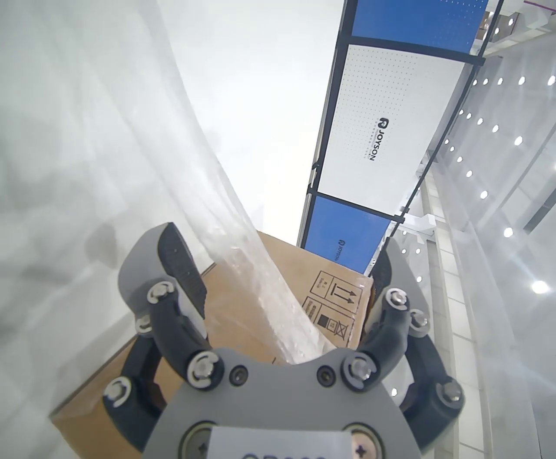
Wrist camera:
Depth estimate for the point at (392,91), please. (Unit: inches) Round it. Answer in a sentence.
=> Judging by eye, the point at (392,91) is 71 inches from the camera.
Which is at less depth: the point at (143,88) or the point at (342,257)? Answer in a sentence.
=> Of the two, the point at (143,88) and the point at (342,257), the one nearest the camera is the point at (143,88).
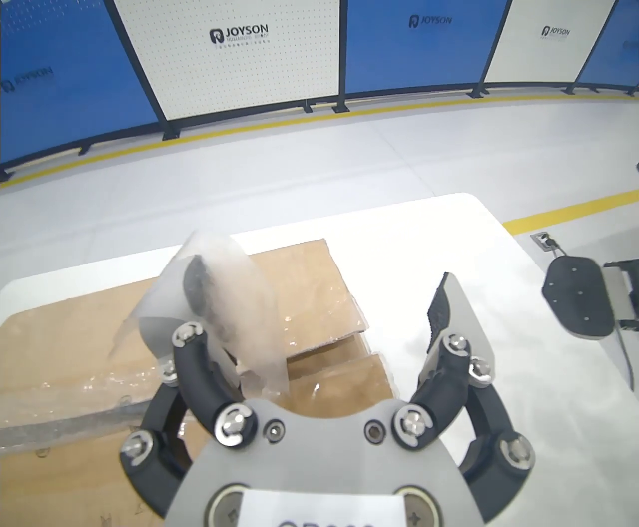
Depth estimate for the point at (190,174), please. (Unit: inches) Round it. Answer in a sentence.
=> Judging by eye, the point at (190,174) is 65 inches from the camera.
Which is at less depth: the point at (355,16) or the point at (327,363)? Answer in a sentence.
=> Of the two, the point at (355,16) and the point at (327,363), the one nearest the camera is the point at (327,363).
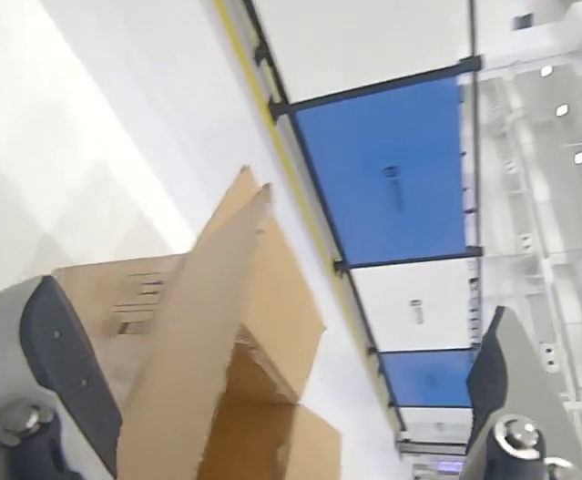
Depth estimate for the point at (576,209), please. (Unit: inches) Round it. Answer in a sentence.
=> Judging by eye, the point at (576,209) is 229 inches from the camera.
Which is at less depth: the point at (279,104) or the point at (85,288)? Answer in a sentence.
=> Of the two, the point at (279,104) and the point at (85,288), the one nearest the camera is the point at (85,288).
